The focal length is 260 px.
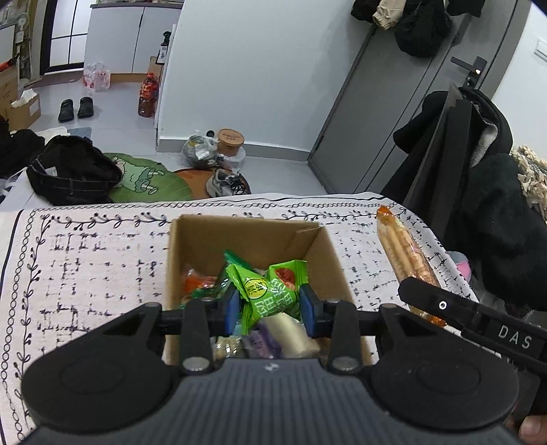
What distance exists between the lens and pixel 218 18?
80.4cm

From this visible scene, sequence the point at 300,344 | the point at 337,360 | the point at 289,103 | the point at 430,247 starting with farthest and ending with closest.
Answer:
1. the point at 289,103
2. the point at 430,247
3. the point at 300,344
4. the point at 337,360

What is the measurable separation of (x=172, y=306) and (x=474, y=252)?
1.897 feet

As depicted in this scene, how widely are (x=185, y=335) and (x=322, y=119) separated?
152.6cm

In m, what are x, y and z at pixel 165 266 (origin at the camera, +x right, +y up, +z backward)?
(-0.126, -0.045, -0.286)

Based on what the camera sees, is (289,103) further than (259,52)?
Yes

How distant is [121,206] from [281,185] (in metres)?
1.083

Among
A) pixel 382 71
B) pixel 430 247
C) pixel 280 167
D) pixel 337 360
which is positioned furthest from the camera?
pixel 280 167

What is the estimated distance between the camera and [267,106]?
124.1 centimetres

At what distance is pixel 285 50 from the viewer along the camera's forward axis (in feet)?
3.327

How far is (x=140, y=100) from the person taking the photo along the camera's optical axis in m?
1.282

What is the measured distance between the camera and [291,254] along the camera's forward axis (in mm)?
290

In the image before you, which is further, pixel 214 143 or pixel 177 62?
pixel 214 143

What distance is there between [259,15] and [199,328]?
124.6cm

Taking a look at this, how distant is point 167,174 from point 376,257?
3.226 feet

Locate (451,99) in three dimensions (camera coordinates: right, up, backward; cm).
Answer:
(41.0, 29.2, -40.9)

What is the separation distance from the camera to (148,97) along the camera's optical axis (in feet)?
4.156

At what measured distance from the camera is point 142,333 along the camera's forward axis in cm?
7.2

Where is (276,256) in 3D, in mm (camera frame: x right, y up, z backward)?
(7, -31, -286)

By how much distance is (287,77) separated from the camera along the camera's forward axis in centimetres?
113.6

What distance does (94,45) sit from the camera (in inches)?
51.67

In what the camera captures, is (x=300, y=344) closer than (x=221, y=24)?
Yes

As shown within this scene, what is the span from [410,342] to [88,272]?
310 millimetres
